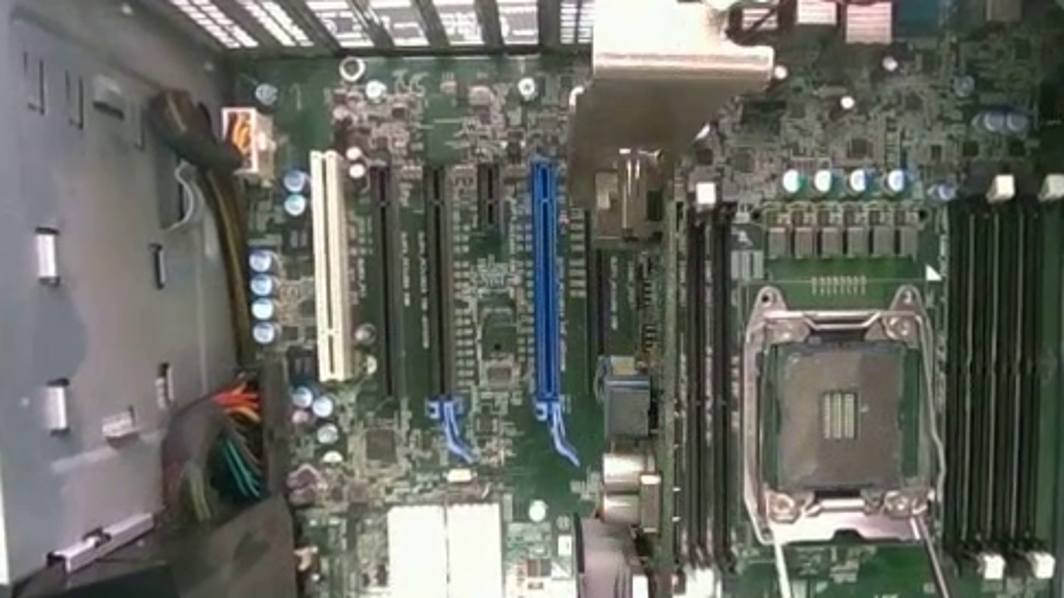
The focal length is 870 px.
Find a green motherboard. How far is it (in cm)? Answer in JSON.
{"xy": [438, 491], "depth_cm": 34.3}
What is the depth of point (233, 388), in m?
0.306
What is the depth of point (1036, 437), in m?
0.343
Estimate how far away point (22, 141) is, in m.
0.207
